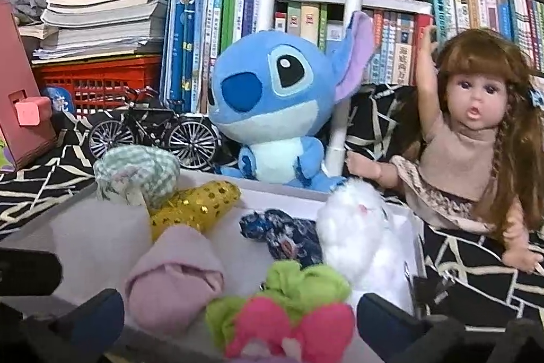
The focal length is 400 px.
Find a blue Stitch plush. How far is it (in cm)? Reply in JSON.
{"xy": [275, 87], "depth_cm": 37.6}
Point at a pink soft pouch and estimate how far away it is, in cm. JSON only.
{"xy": [169, 286], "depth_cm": 22.3}
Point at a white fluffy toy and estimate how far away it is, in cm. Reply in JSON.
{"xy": [361, 247], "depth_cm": 26.2}
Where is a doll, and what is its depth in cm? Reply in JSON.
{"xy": [479, 175], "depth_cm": 37.0}
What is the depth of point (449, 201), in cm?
39.9
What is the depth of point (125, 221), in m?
0.255
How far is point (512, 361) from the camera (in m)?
0.070
